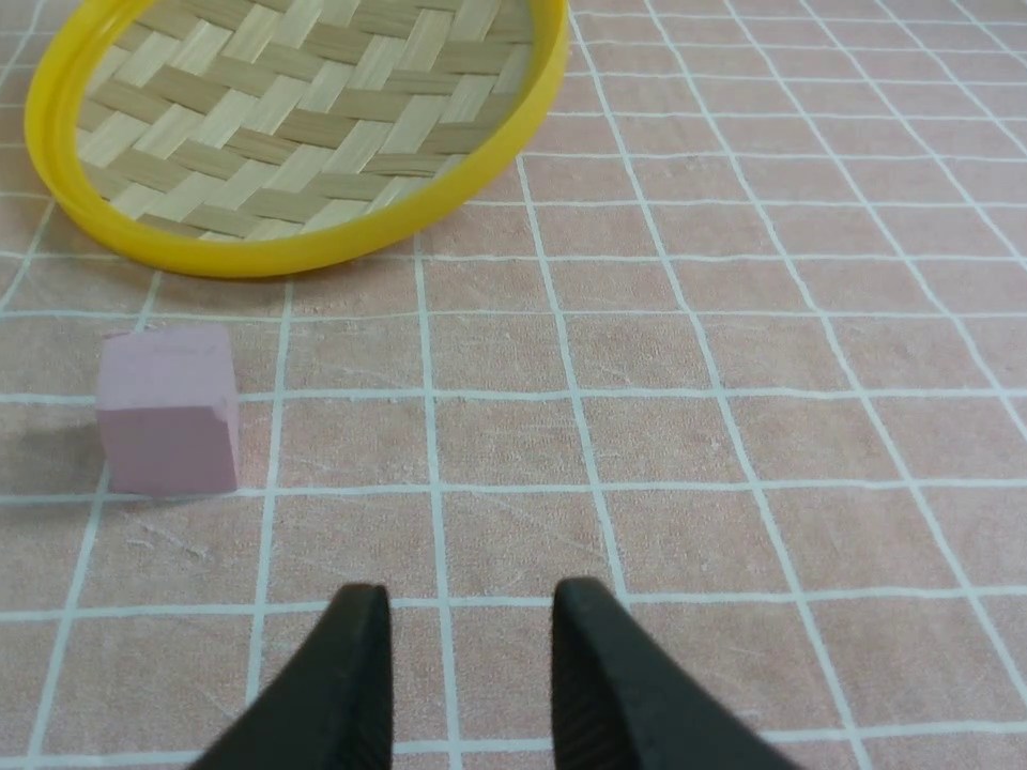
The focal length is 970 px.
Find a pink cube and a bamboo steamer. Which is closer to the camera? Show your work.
Pink cube: pixel (165, 386), depth ≈ 26.4 cm
Bamboo steamer: pixel (260, 132), depth ≈ 40.6 cm
Comparison: 26.4 < 40.6
Closer: pink cube
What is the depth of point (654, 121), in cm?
45.4
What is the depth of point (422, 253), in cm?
37.1
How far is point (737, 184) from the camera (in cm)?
41.3
